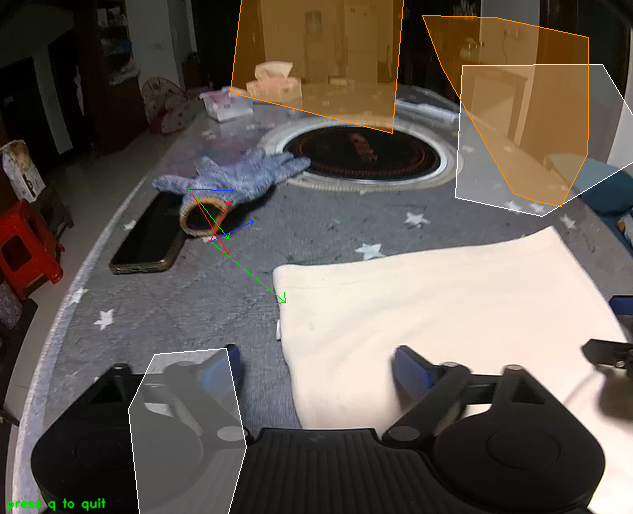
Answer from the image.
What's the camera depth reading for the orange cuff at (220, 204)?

~23.0 cm

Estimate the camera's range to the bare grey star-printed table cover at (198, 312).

~20.3 cm

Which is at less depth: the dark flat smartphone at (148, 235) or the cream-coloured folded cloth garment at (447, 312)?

the cream-coloured folded cloth garment

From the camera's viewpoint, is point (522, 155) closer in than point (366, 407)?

nope

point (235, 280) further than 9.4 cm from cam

yep

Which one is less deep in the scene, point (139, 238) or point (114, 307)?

point (114, 307)

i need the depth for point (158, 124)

~271.9 cm

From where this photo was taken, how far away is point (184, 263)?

~24.1 cm

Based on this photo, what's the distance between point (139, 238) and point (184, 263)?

~7.3 cm

